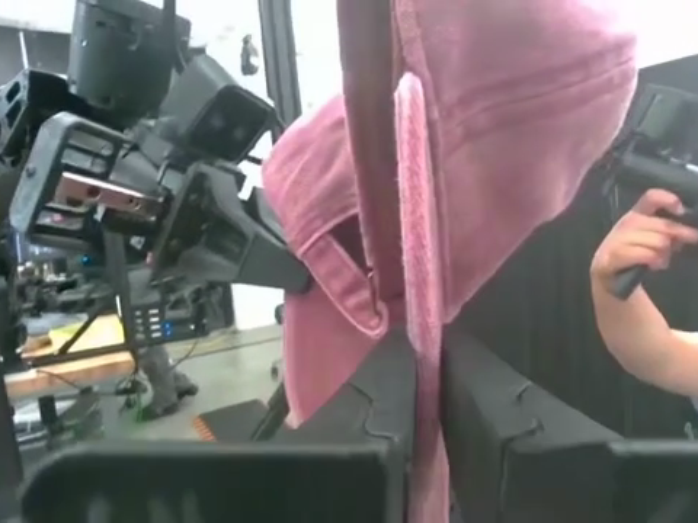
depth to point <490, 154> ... 114mm
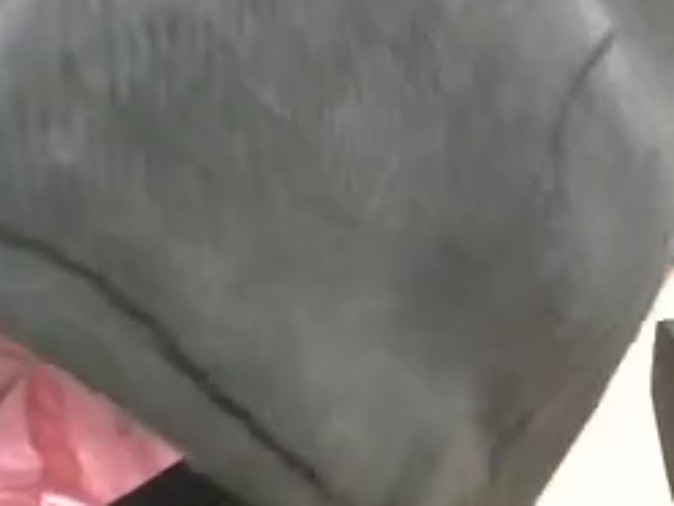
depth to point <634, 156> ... 80mm
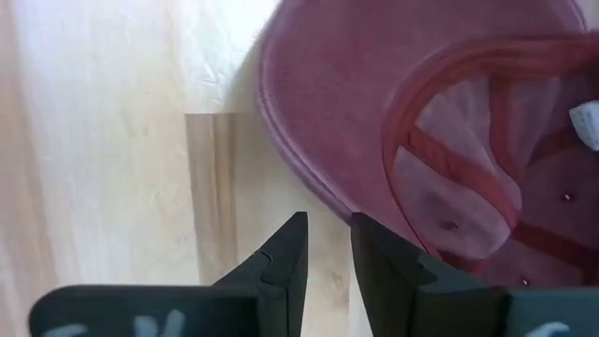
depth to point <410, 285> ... 61mm
